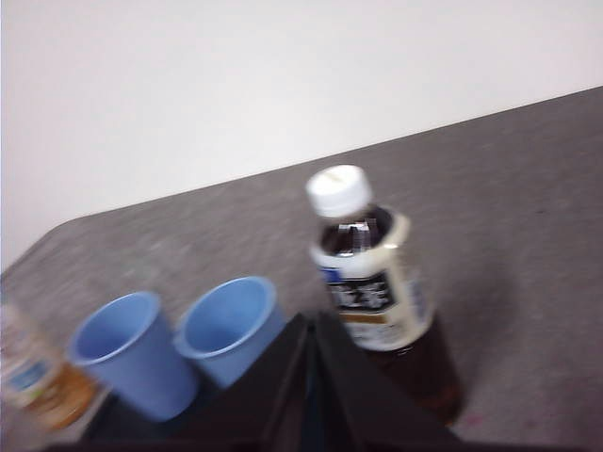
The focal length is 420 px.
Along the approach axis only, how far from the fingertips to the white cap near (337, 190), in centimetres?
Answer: about 12 centimetres
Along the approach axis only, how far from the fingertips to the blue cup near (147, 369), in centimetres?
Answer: about 19 centimetres
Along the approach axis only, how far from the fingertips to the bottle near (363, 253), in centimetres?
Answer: about 11 centimetres
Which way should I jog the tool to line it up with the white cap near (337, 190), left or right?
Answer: right
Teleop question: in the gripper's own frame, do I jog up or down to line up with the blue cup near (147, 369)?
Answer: down
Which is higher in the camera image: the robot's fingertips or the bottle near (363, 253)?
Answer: the bottle near (363, 253)
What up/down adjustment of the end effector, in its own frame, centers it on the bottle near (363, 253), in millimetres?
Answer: 29 millimetres down
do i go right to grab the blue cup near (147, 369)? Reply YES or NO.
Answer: NO
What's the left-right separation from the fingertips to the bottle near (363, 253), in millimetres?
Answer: 30 millimetres right
